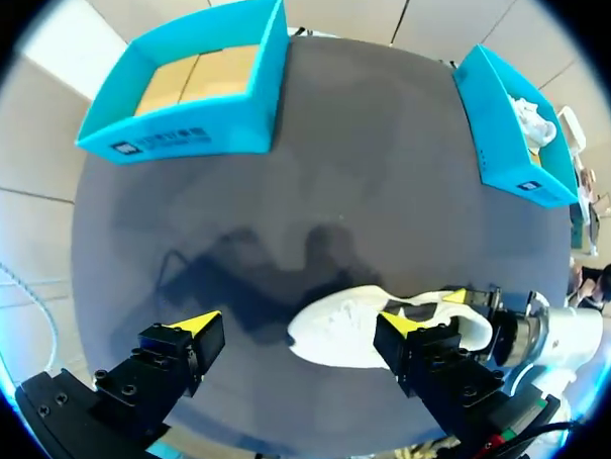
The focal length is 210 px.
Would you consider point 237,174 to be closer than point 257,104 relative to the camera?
No

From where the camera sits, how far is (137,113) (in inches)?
12.98

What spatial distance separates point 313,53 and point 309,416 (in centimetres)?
72.1

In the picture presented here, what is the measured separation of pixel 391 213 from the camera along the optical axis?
311 mm

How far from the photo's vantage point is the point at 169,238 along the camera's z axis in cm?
31.3

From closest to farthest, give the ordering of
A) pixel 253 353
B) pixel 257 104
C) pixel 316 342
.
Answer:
1. pixel 257 104
2. pixel 316 342
3. pixel 253 353

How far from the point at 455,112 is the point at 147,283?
2.329ft

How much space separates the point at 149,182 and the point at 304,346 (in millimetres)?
387

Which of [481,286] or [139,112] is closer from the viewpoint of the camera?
[481,286]

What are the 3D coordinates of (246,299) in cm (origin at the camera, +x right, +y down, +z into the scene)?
(-8.9, 10.7, 30.5)

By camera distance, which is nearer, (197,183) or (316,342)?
(316,342)

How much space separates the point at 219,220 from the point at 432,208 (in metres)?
0.346

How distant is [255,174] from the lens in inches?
12.54

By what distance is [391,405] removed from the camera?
28.5 cm

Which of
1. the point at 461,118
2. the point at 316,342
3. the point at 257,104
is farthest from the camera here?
the point at 461,118

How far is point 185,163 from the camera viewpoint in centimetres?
32.2

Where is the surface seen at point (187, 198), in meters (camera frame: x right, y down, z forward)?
(-0.197, -0.053, 0.317)

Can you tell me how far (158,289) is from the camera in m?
0.307

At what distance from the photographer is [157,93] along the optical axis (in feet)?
1.089

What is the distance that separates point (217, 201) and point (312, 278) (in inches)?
7.43

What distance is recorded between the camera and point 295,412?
11.32 inches

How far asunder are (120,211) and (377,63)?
621 millimetres

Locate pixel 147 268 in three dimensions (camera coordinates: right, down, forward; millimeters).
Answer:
(-288, 70, 310)
